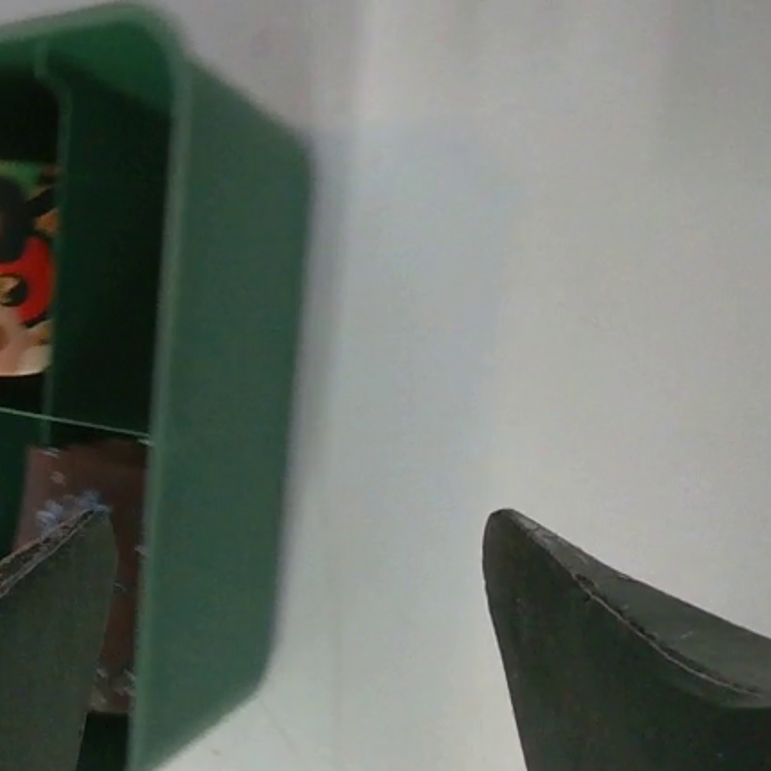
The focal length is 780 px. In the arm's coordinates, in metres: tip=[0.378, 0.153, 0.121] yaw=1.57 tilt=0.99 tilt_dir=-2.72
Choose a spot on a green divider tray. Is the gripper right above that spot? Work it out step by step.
Green divider tray: at (189, 291)
Going straight down, the gripper lands at: (489, 479)
Offset right in the image ≈ -0.055 m
Offset up in the image ≈ 0.054 m
Image right, in the arm's axes = (cos(yaw), sin(yaw)) = (cos(1.57), sin(1.57)) = (0.001, 1.000)
Image up, in the arm's axes = (-sin(yaw), cos(yaw)) = (-1.000, 0.001)
Move = offset right × image right + offset up × image up = -0.055 × (0.001, 1.000) + 0.054 × (-1.000, 0.001) = (-0.054, -0.055) m
New position = tip + move = (0.378, 0.153) + (-0.054, -0.055) = (0.324, 0.098) m
Length of the move = √((-0.054)² + (-0.055)²) = 0.077 m
Lined up (within 0.02 m)? 0.077 ≥ 0.02, so no
